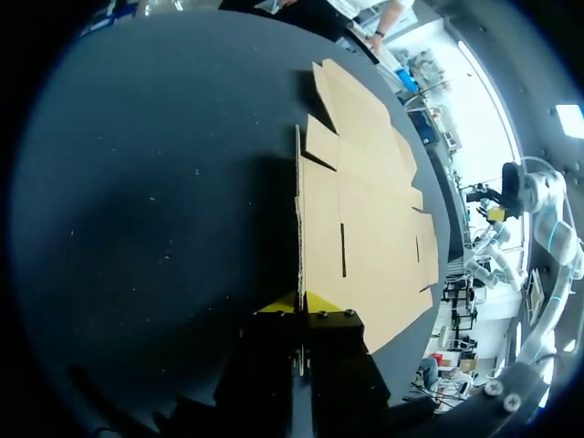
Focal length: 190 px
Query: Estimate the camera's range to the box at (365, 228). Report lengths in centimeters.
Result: 17.6
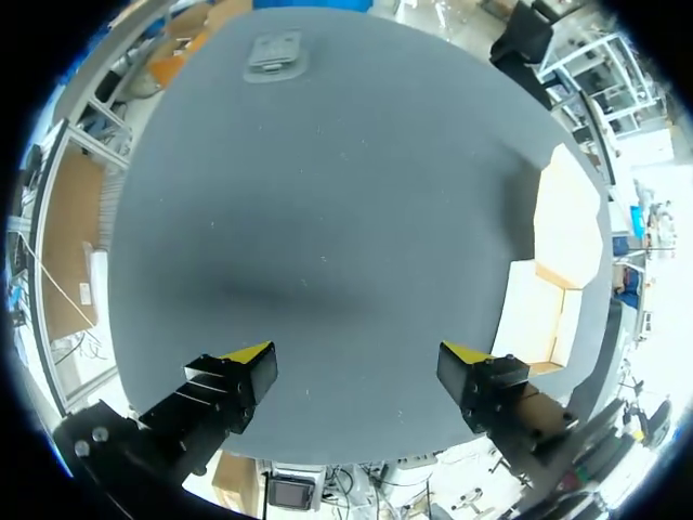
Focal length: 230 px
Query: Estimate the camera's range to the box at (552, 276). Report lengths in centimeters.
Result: 24.9
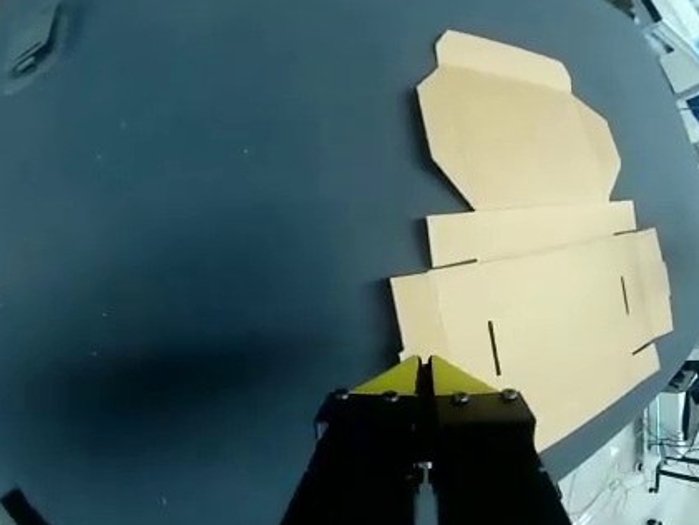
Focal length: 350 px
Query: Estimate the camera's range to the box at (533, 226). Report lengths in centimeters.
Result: 27.2
